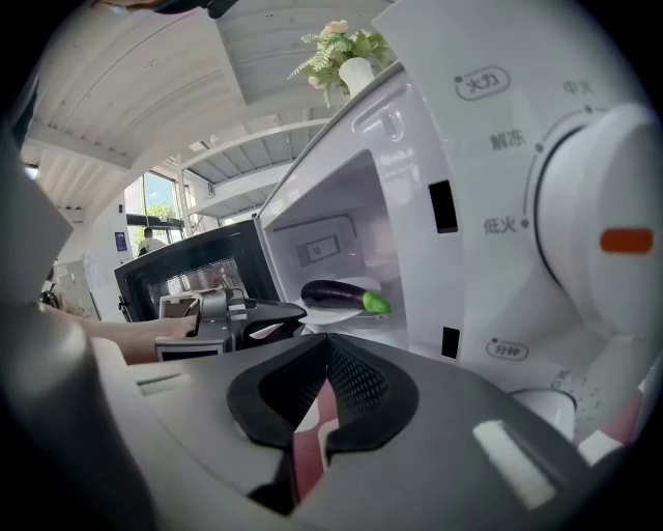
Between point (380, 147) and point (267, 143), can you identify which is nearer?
point (380, 147)

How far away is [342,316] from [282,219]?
183mm

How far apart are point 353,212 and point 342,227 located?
5.5cm

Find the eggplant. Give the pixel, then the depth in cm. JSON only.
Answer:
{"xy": [334, 296], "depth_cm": 21.2}

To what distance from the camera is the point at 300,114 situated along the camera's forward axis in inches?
79.71

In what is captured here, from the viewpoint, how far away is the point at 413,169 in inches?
2.47

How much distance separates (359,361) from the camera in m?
0.071

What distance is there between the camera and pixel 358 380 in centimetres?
7.0

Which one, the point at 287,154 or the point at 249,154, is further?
the point at 287,154

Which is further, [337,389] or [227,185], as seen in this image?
[227,185]

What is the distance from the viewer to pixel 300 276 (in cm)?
36.8

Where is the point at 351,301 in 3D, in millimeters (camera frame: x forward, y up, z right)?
(191, -54, 28)

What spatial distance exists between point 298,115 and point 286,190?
2968 millimetres

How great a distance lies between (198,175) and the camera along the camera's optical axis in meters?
1.162

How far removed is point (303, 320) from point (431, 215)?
19.4 centimetres

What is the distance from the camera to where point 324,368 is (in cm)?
9.5

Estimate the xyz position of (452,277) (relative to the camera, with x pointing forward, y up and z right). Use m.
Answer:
(0.063, -0.009, 0.059)

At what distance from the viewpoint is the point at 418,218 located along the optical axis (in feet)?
0.230
